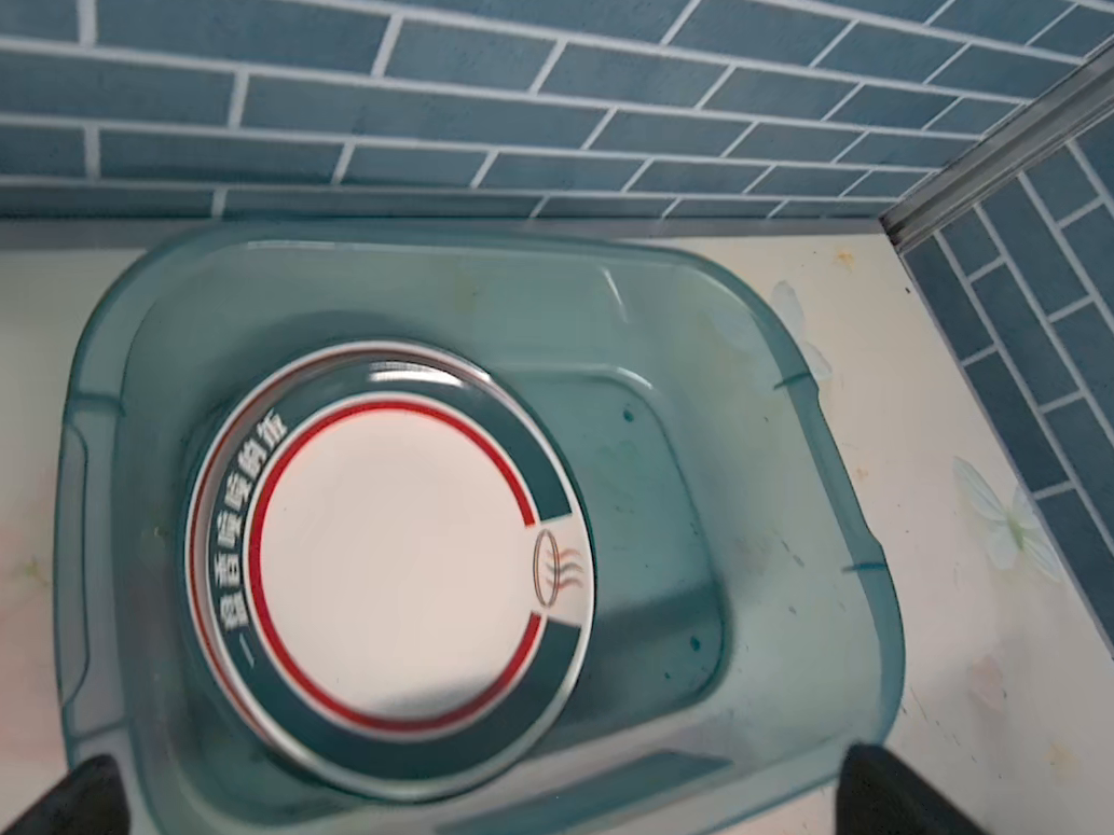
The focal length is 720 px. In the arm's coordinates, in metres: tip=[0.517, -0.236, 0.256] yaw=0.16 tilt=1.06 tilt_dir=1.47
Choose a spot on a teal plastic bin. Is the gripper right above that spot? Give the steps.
Teal plastic bin: at (760, 386)
Spot straight below the gripper: (226, 794)
Offset right in the image ~ 0.261 m
Offset up in the image ~ 0.195 m
Image right, in the arm's axes = (cos(yaw), sin(yaw)) = (cos(0.16), sin(0.16)) = (0.987, 0.159)
Image up, in the arm's axes = (-sin(yaw), cos(yaw)) = (-0.159, 0.987)
Move = offset right * image right + offset up * image up = 0.261 * (0.987, 0.159) + 0.195 * (-0.159, 0.987) = (0.227, 0.234) m
Goal = tip + move = (0.517, -0.236) + (0.227, 0.234) = (0.744, -0.002) m
Length of the move = sqrt(0.227**2 + 0.234**2) = 0.326 m
Lined up (within 0.02 m)? 0.326 >= 0.02, so no
